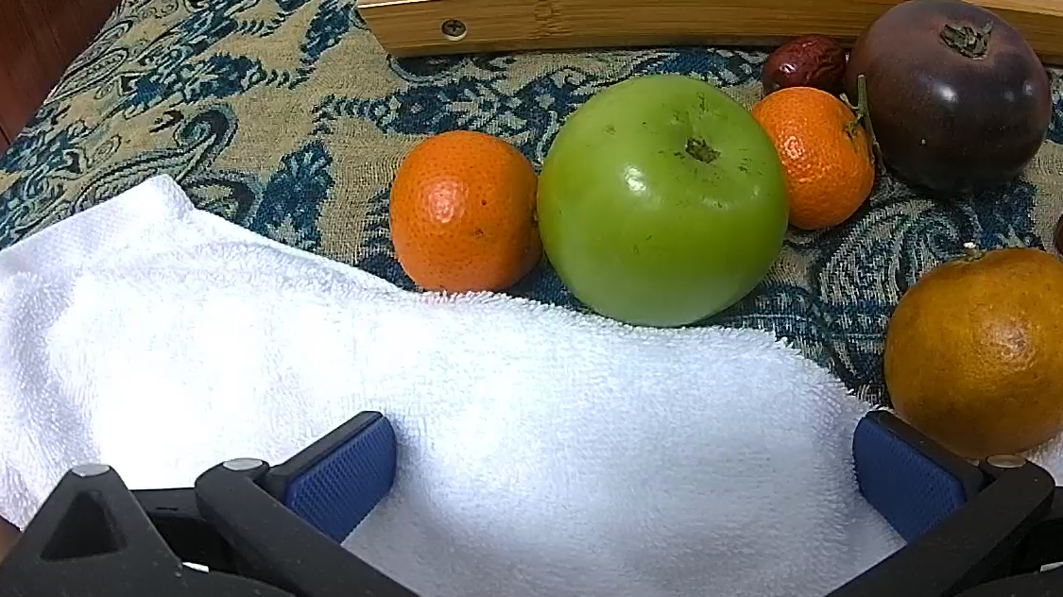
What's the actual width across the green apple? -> 0.057 metres
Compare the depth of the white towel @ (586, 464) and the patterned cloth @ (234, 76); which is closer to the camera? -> The white towel
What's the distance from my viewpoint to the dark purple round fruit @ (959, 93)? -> 0.180 metres
